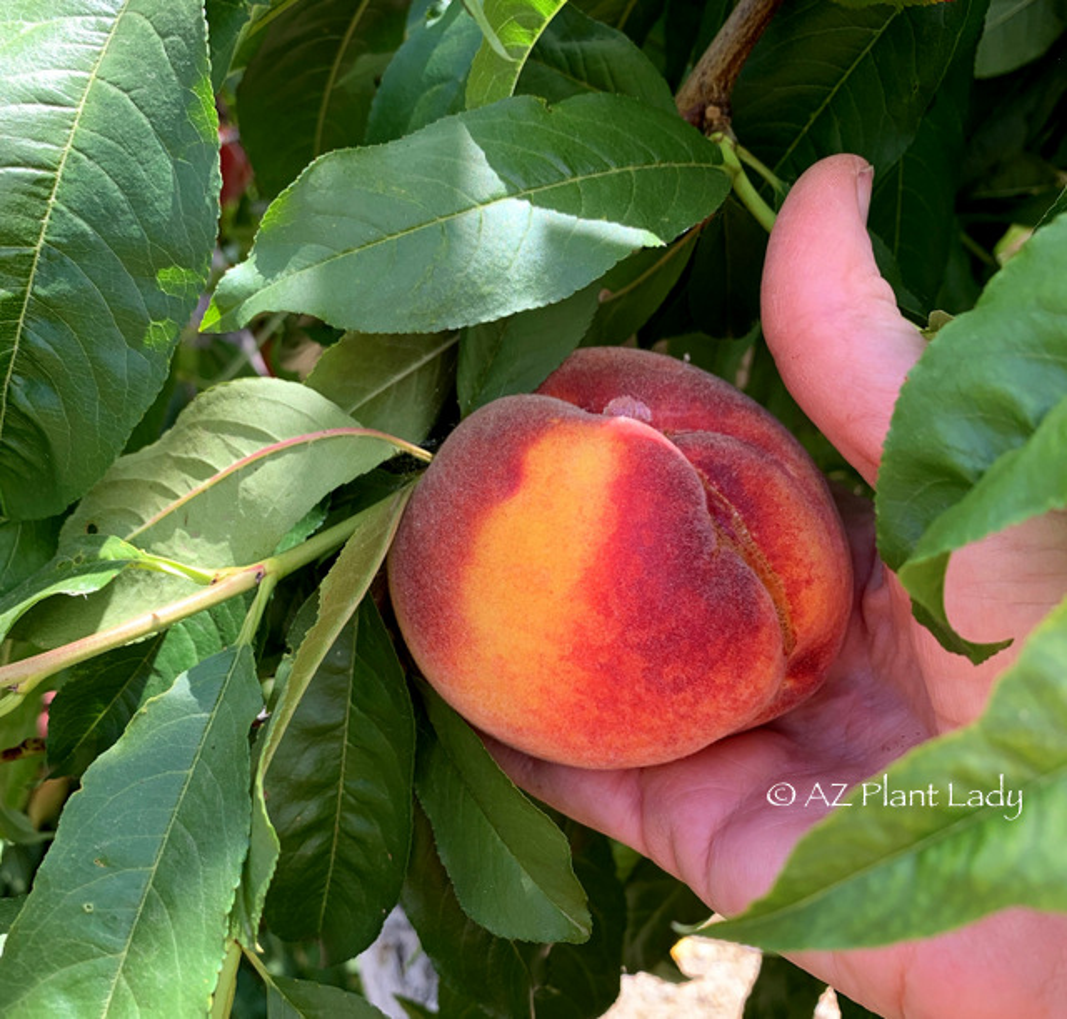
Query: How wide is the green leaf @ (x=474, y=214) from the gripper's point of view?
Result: 3.3 cm.
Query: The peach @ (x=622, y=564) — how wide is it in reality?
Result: 7.6 cm.
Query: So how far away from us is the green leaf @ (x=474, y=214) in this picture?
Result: 27.5 cm.
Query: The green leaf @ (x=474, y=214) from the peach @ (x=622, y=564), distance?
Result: 6.2 cm.
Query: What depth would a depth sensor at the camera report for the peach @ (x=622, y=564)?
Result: 26.9 cm.
